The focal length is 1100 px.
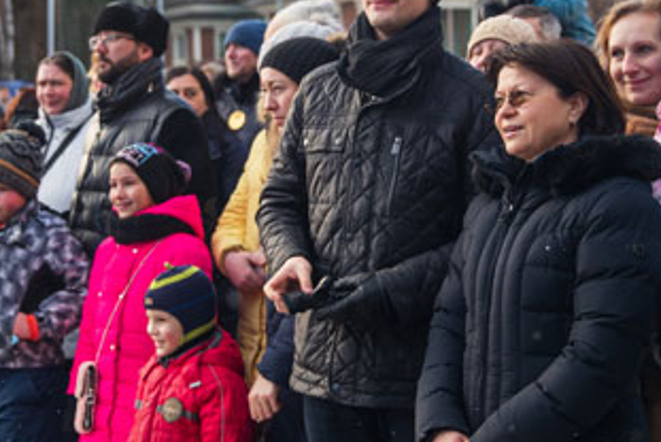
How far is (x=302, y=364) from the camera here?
316 cm

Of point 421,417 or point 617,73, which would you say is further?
point 617,73

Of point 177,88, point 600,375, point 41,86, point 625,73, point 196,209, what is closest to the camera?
point 600,375

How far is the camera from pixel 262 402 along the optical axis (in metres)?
3.42

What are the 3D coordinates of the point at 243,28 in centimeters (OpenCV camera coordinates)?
(-48, -107, 609)

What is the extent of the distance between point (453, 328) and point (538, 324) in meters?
0.27

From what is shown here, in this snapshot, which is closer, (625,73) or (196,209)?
(625,73)

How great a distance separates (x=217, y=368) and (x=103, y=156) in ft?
3.72

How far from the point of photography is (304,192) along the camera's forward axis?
3343 millimetres

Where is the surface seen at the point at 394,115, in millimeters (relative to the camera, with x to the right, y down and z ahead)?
(181, -298, 3084)

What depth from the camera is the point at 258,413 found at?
342cm

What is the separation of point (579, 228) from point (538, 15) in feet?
9.24

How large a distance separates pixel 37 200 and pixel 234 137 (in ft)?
4.09

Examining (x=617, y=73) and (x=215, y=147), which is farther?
(x=215, y=147)

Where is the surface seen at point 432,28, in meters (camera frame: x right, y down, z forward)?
(0.29, -0.56, 3.14)

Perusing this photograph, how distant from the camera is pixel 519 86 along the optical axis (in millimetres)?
2659

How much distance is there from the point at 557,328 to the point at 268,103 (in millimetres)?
1915

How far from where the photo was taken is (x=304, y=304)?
2968 millimetres

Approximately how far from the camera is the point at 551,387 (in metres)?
2.38

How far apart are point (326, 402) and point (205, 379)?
70 cm

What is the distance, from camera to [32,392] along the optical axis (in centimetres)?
422

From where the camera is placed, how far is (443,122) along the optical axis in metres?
3.03

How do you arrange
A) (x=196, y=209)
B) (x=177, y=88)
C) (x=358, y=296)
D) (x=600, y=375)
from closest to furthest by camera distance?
(x=600, y=375)
(x=358, y=296)
(x=196, y=209)
(x=177, y=88)
